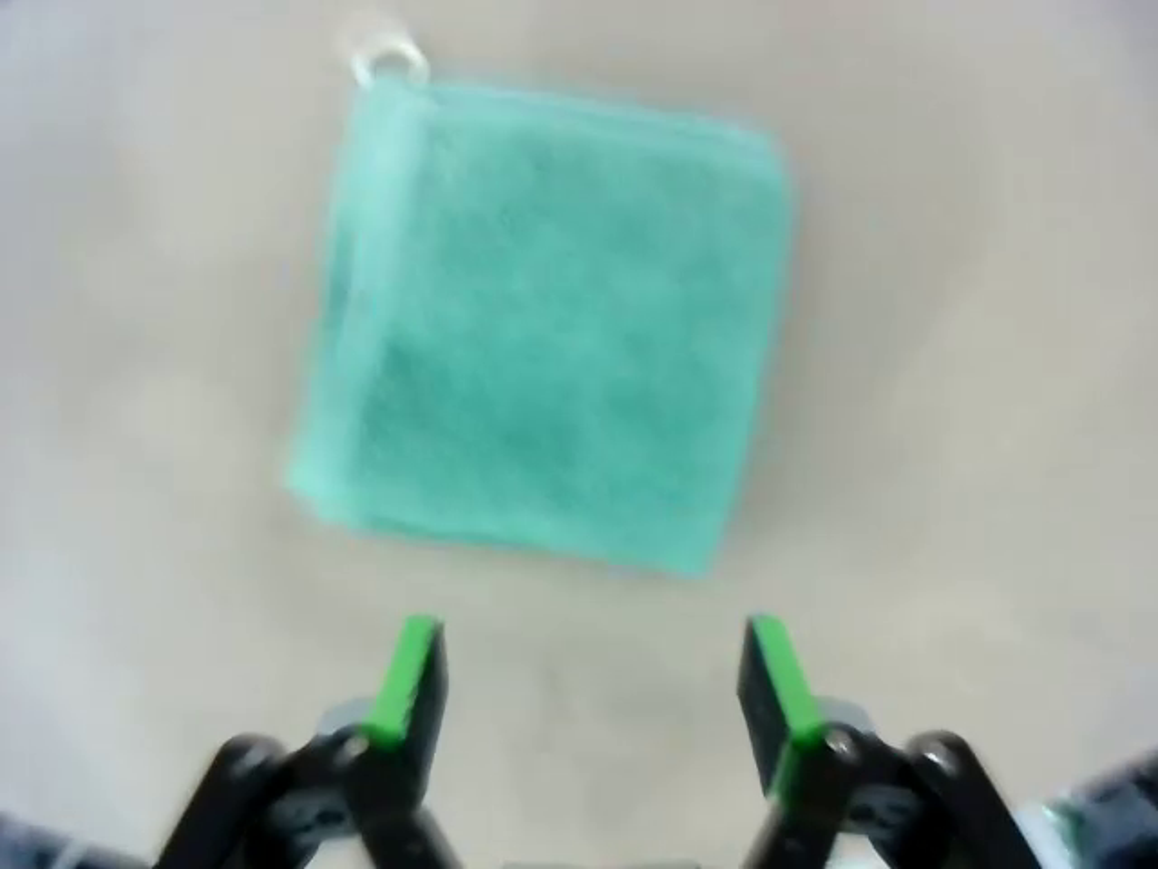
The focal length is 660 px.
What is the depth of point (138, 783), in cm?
34.0
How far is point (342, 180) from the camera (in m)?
0.240
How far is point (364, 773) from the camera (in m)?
0.087
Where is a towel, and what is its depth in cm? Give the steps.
Location: (545, 326)
Opposite edges: (324, 277), (769, 348)
Span in pixels = sqrt((769 - 324)^2 + (348 - 277)^2) = 451 px
Physical span: about 18.3 cm
Depth = focal length * physical span / span in pixels = 660 * 18.3 / 451 = 26.8 cm
